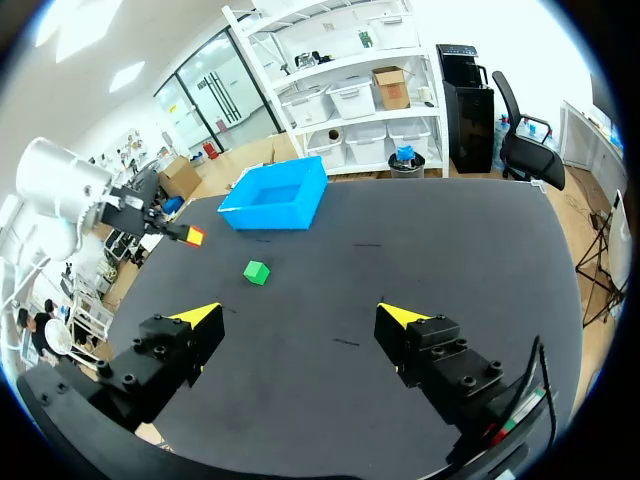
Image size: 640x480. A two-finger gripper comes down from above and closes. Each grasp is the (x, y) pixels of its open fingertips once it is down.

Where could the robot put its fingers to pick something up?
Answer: [[249, 290], [267, 260]]

